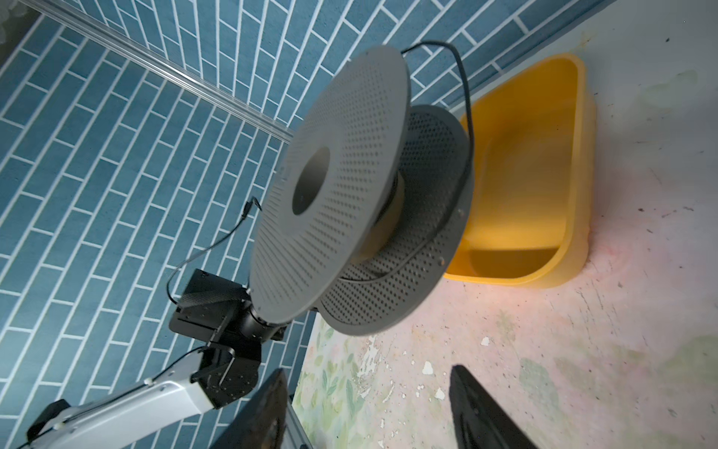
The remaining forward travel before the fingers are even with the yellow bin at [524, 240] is 0.203 m.
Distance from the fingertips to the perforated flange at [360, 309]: 0.082 m.
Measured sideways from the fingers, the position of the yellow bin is 0.194 m to the right.
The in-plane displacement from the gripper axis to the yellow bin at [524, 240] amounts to 0.194 m to the right and 0.054 m down.
